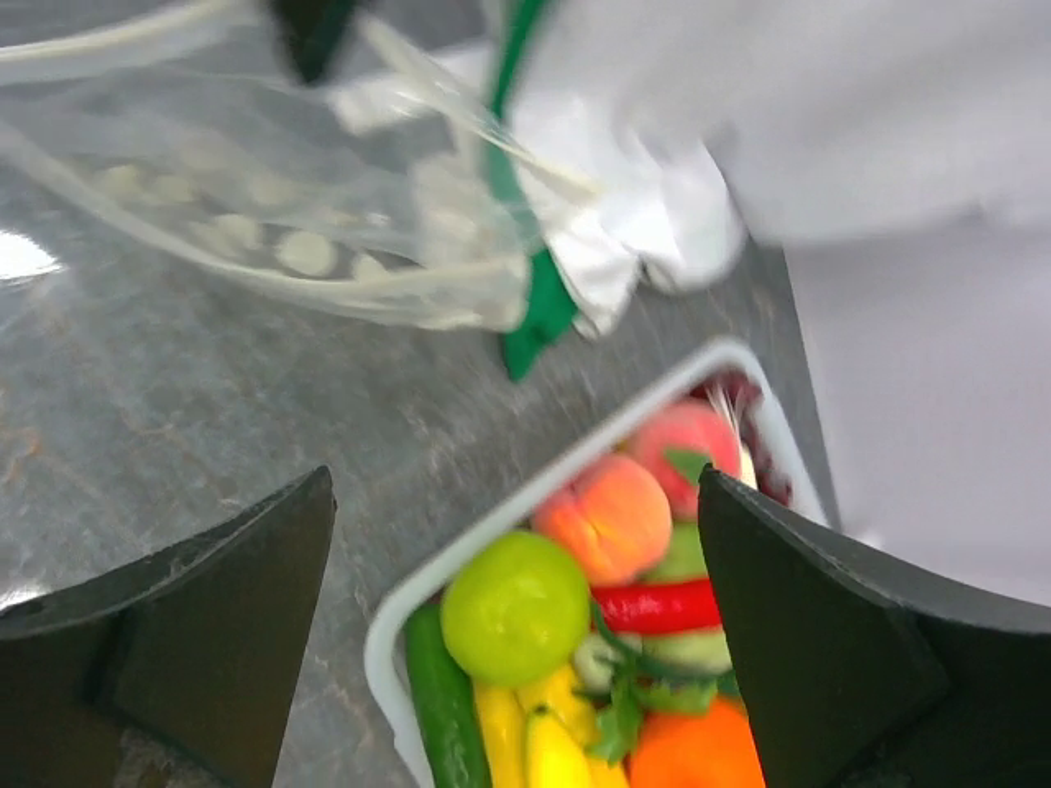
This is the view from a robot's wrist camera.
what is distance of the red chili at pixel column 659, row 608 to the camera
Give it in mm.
Approx. 350 mm
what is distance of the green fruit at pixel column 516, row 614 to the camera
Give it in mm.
Approx. 295 mm
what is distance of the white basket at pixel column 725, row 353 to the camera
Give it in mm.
Approx. 461 mm
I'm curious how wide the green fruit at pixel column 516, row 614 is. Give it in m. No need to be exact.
Approx. 0.07 m
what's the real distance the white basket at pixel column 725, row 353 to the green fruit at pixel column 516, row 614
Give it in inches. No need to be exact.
Approx. 10 in
